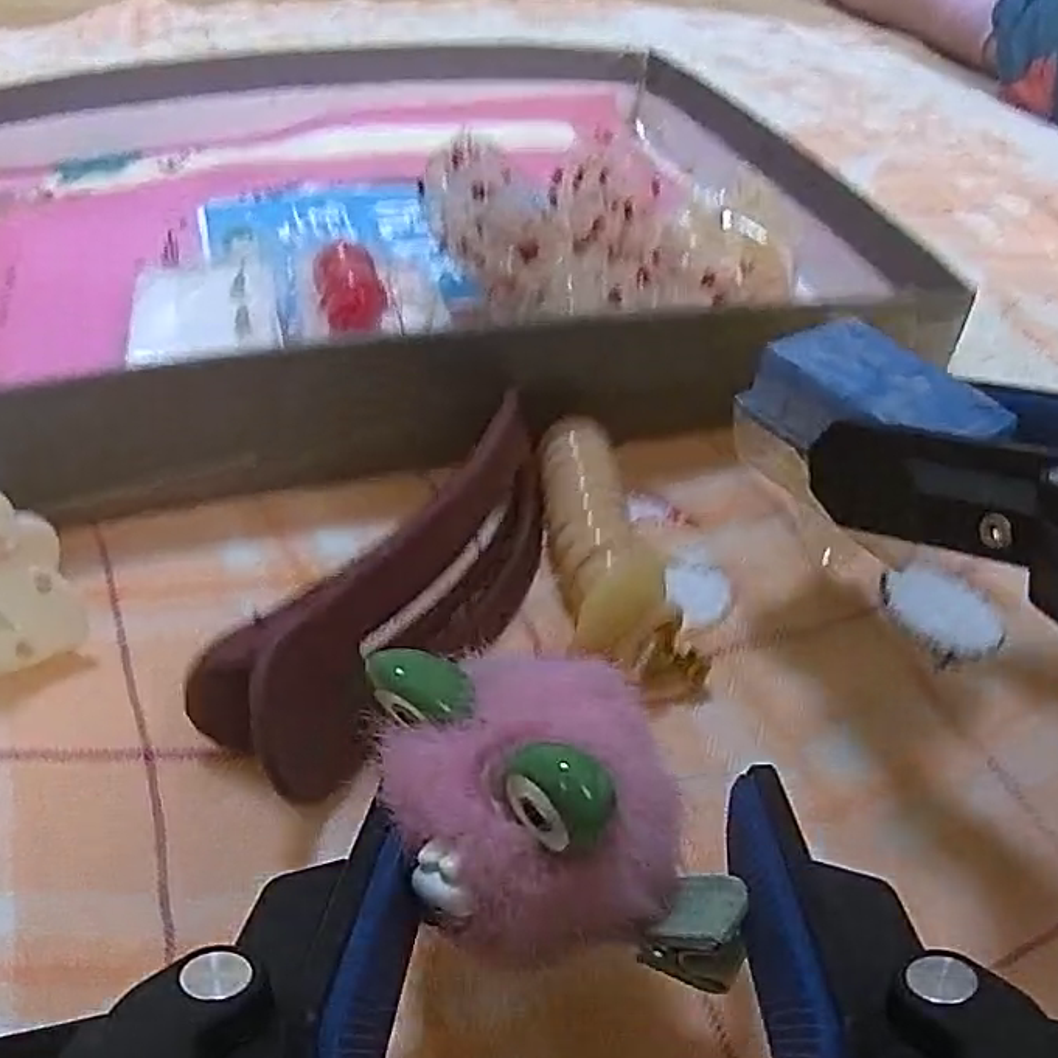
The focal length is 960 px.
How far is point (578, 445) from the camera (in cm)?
20.9
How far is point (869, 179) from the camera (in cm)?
40.7
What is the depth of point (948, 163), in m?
0.459
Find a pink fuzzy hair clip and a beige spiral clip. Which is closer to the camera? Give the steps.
Pink fuzzy hair clip: pixel (527, 780), depth ≈ 9.5 cm
Beige spiral clip: pixel (614, 583), depth ≈ 16.7 cm
Depths: 9.5 < 16.7
Answer: pink fuzzy hair clip
